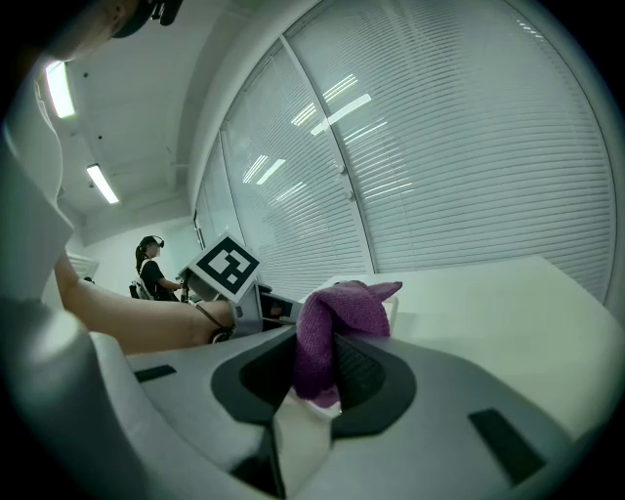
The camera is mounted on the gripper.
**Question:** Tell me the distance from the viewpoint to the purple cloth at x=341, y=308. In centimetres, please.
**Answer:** Somewhere near 8.9cm.

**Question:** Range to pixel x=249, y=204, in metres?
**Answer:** Approximately 1.104m.

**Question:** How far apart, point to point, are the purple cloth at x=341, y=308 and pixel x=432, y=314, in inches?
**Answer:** It's about 12.0in.

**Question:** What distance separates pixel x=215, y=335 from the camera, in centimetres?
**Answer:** Its depth is about 13.2cm.

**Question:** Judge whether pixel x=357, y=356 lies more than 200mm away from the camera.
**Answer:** No

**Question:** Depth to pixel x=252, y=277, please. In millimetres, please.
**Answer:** About 159mm.

